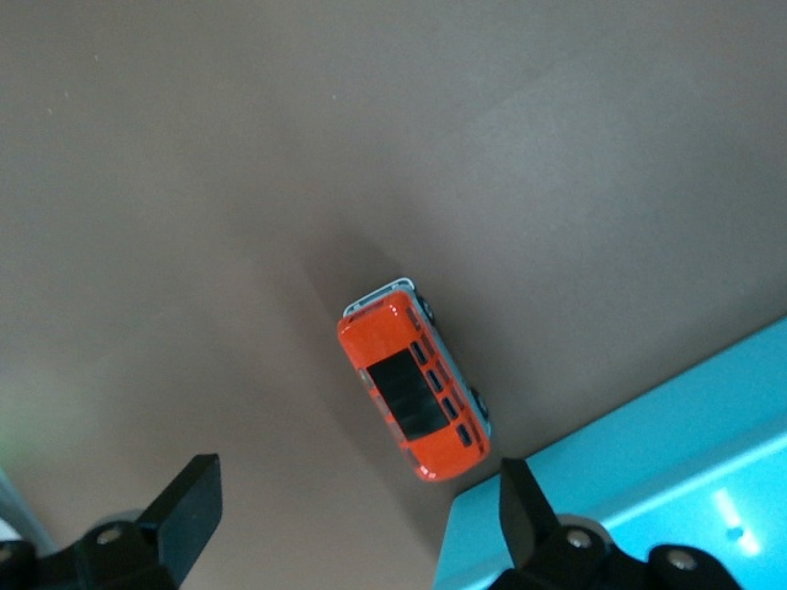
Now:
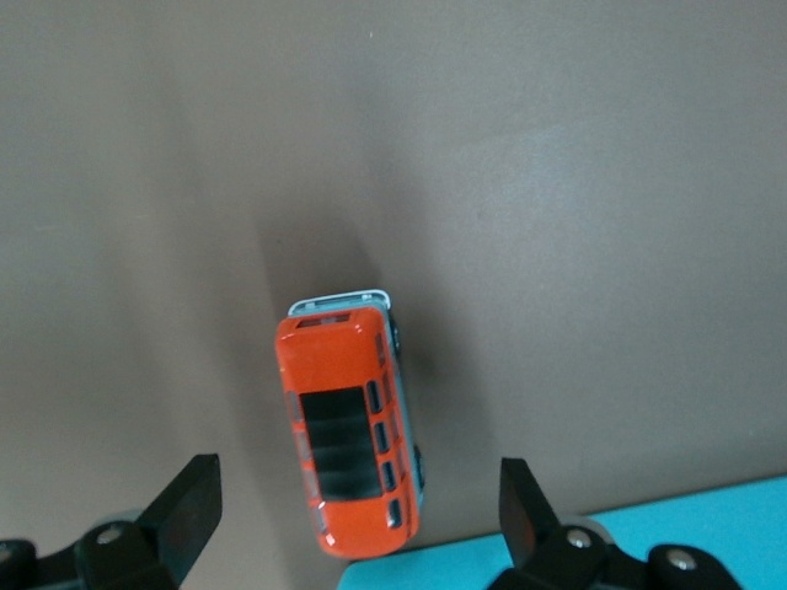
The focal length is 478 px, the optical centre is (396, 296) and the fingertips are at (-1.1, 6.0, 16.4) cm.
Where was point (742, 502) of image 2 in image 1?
[757, 347]
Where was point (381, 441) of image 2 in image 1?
[435, 384]
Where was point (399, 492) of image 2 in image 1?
[461, 418]
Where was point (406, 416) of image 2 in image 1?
[454, 364]
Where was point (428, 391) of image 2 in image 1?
[468, 342]
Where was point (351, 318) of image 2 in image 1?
[384, 303]
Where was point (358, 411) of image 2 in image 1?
[410, 367]
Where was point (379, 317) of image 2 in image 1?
[405, 296]
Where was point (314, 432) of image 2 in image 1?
[385, 392]
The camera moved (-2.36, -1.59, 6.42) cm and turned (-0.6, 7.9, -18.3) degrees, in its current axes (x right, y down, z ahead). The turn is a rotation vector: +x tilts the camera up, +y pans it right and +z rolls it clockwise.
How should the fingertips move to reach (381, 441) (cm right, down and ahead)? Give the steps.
In image 1: (435, 384)
Lens distortion: small
Corrected for the turn = (435, 384) rotated by (0.6, -7.9, 18.3) degrees = (341, 376)
Disparity in y = 376 - 441 = -65 px
Pixels from centre = 376 - 296 = 80 px
Depth = (focal length * move down - pixels from centre * move ahead) / disparity = (478 * (-1.59) - 80 * 6.42) / (-65) = (-760.02 - 513.6) / (-65) = -1273.62 / (-65) = 19.6 cm
Right of the camera = (x - centre x) * depth / focal length = (381 - 396) * 19.6 / 478 = -0.6 cm
Down from the camera = (y - centre y) * depth / focal length = (441 - 296) * 19.6 / 478 = 5.9 cm
Offset = (right, down, depth) - fingertips = (-0.6, 5.9, 19.6) - (-1.1, 6.0, 16.4) = (0.5, -0.1, 3.2) cm
Would closing now pinch that exact spot? no
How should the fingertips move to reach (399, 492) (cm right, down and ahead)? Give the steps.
In image 1: (461, 418)
Lens distortion: small
Corrected for the turn = (461, 418) rotated by (0.6, -7.9, 18.3) degrees = (355, 416)
Disparity in y = 416 - 492 = -76 px
Pixels from centre = 416 - 296 = 120 px
Depth = (focal length * move down - pixels from centre * move ahead) / disparity = (478 * (-1.59) - 120 * 6.42) / (-76) = (-760.02 - 770.4) / (-76) = -1530.42 / (-76) = 20.1 cm
Right of the camera = (x - centre x) * depth / focal length = (399 - 396) * 20.1 / 478 = 0.1 cm
Down from the camera = (y - centre y) * depth / focal length = (492 - 296) * 20.1 / 478 = 8.2 cm
Offset = (right, down, depth) - fingertips = (0.1, 8.2, 20.1) - (-1.1, 6.0, 16.4) = (1.2, 2.2, 3.7) cm
Would closing now pinch that exact spot? no
